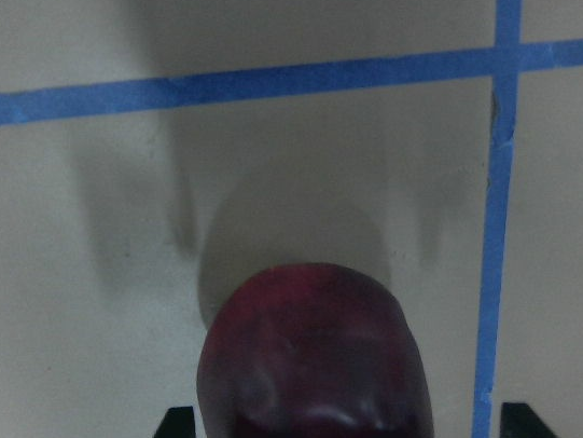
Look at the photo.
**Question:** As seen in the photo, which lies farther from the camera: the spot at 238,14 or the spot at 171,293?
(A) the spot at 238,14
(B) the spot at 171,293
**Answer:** B

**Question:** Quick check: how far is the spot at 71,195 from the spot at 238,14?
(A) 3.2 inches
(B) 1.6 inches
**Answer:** A

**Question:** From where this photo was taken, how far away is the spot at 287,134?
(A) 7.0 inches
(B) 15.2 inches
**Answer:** A

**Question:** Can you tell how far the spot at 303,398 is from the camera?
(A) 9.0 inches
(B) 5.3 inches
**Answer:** B

